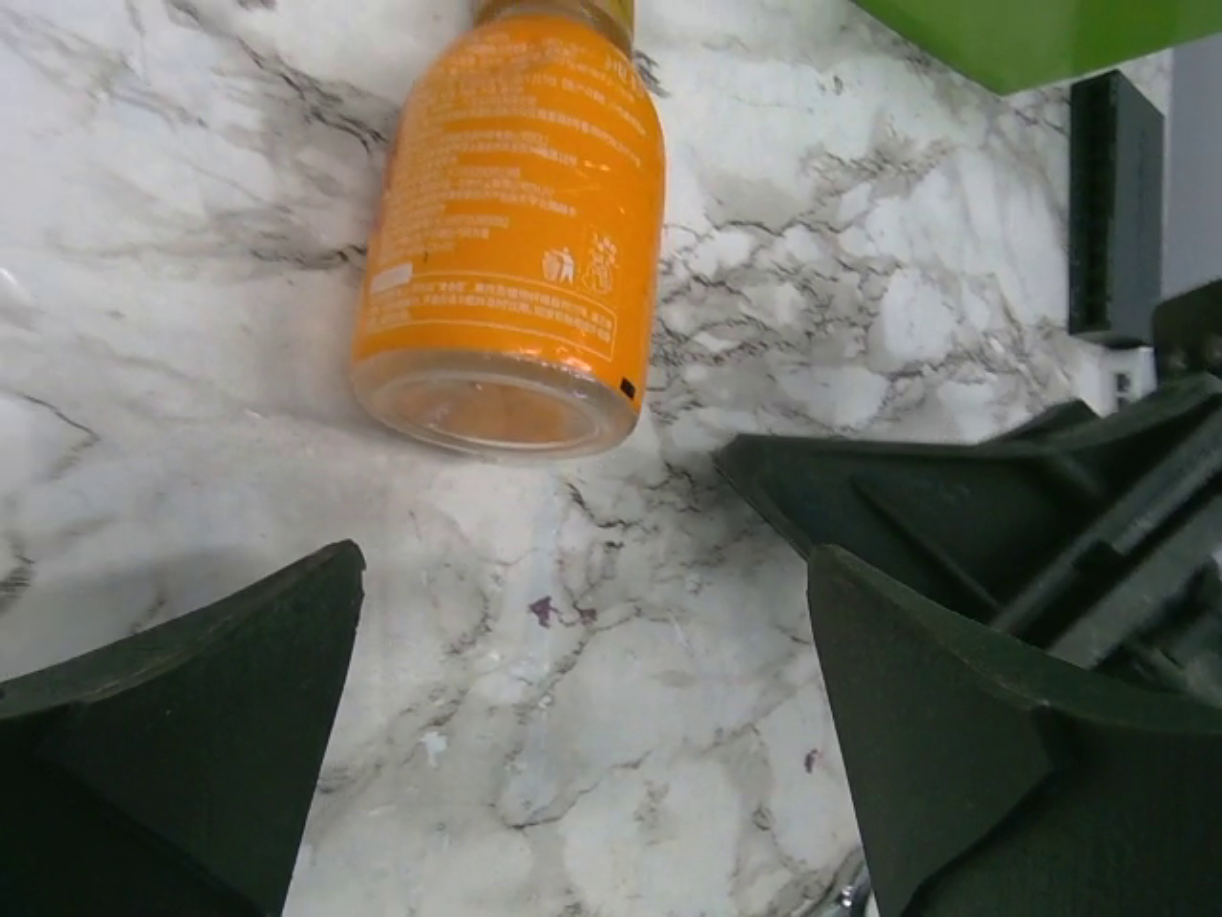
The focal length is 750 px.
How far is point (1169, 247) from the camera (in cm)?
61.7
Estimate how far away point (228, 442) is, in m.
0.163
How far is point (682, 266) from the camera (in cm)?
25.0
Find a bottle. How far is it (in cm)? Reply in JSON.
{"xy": [506, 295], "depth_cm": 13.6}
